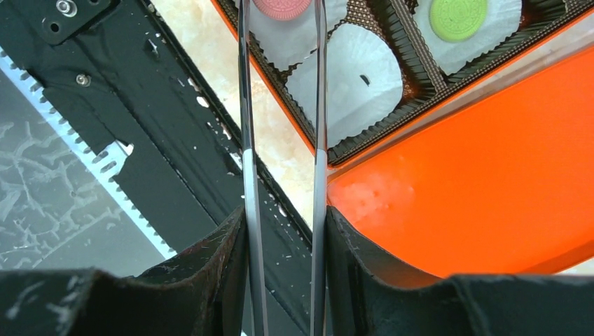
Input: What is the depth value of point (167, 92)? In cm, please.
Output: 26.3 centimeters
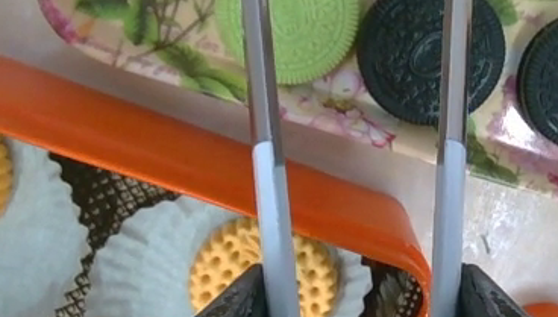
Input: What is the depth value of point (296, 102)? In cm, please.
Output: 21.0 centimeters
